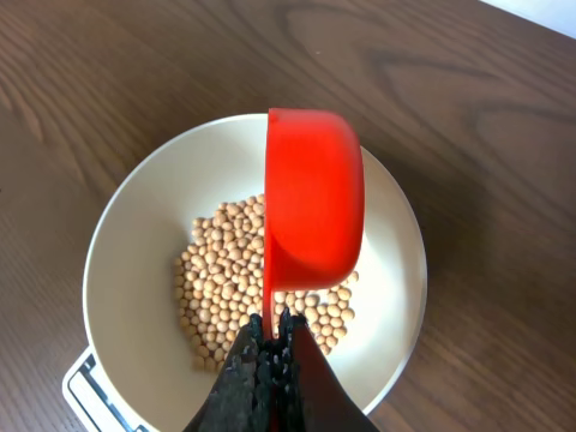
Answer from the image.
### Determine whether pixel x=195, y=405 is positioned at a distance of less than 40 cm from the camera. Yes or no?
Yes

### Are the camera and pixel x=168, y=286 separated by more than 30 cm? Yes or no?
No

### How far is pixel x=97, y=299 from me, looking through this camera (cm)? Digits only.
19.5

